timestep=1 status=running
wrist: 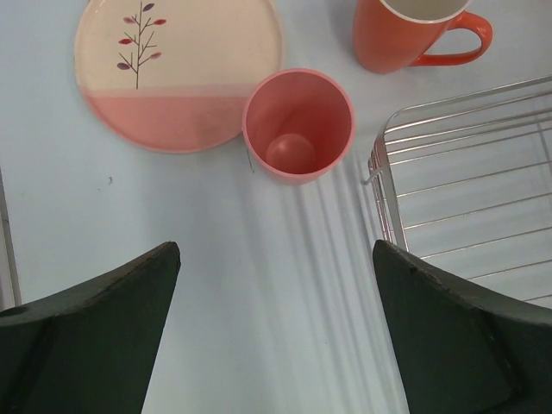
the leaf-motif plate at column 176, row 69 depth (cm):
33.7
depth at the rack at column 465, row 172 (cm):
33.8
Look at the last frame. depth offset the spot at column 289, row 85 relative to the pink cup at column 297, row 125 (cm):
-6.7
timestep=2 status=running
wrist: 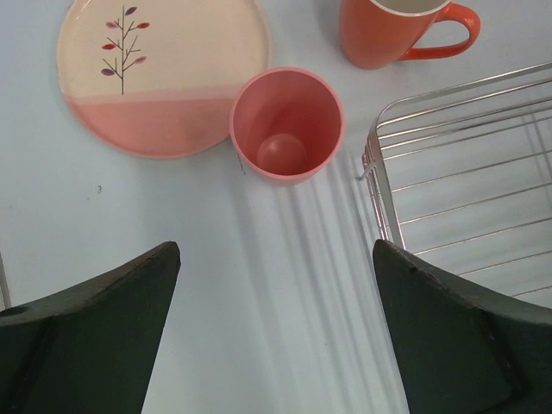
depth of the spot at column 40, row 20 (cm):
33.6
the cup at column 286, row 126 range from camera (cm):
31.4
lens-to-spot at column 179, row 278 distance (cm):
32.1
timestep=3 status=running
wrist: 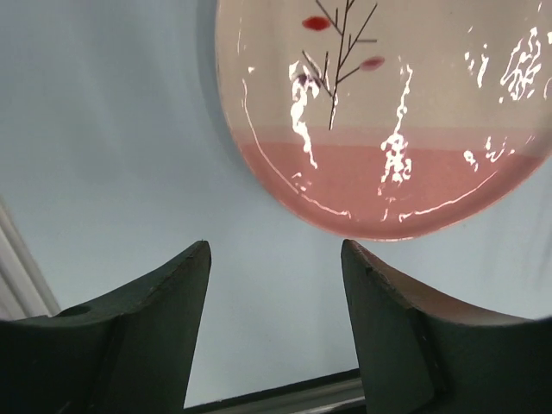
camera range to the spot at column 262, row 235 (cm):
21.5
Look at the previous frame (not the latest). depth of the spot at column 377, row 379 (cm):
31.8
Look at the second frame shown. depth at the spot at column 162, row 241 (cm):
32.3
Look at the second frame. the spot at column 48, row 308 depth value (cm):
7.7
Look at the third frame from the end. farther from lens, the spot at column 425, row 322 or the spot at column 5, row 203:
spot at column 5, row 203
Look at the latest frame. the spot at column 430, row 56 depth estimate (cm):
18.1
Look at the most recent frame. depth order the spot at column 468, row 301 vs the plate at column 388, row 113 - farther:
spot at column 468, row 301
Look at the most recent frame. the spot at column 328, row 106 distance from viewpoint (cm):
18.5
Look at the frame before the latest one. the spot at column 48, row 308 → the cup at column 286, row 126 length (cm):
26.4
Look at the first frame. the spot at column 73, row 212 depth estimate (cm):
32.9
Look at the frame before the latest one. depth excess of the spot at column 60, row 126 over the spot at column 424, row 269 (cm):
22.1
